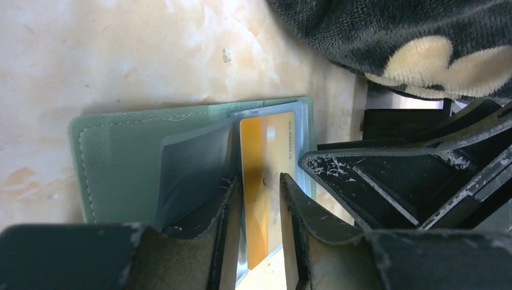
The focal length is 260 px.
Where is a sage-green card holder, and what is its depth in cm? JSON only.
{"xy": [116, 140], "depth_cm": 10.3}
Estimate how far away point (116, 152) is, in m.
0.104
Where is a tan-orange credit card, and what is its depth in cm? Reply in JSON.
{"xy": [267, 131], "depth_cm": 15.5}
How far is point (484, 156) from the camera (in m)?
0.130
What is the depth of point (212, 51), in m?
0.134
